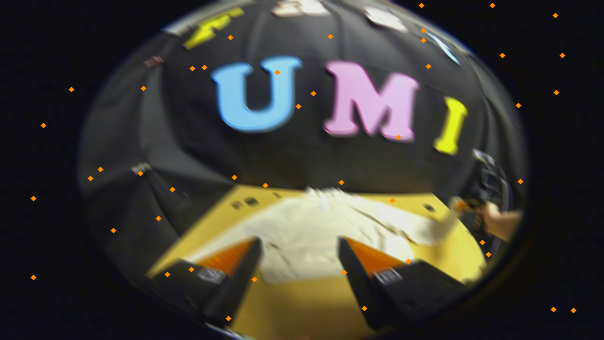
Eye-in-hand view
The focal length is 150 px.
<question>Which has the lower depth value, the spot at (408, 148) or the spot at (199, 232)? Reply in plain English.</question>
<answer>The spot at (199, 232) is nearer.</answer>
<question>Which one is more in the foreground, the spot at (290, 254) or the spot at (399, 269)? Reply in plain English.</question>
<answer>The spot at (399, 269), I think.</answer>
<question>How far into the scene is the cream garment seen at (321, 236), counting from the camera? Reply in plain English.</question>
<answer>43.9 cm, roughly.</answer>
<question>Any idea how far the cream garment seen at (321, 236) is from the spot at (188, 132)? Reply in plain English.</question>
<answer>Close to 75.2 cm.</answer>
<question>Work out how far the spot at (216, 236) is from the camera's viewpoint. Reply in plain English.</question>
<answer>Estimated at 41.1 cm.</answer>
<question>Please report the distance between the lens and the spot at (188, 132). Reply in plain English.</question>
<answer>Roughly 54.6 cm from the viewpoint.</answer>
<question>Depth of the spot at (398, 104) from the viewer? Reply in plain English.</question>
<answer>Depth: 38.7 cm.</answer>
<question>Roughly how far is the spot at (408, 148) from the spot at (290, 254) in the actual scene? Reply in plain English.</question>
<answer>Estimated: 59.0 cm.</answer>
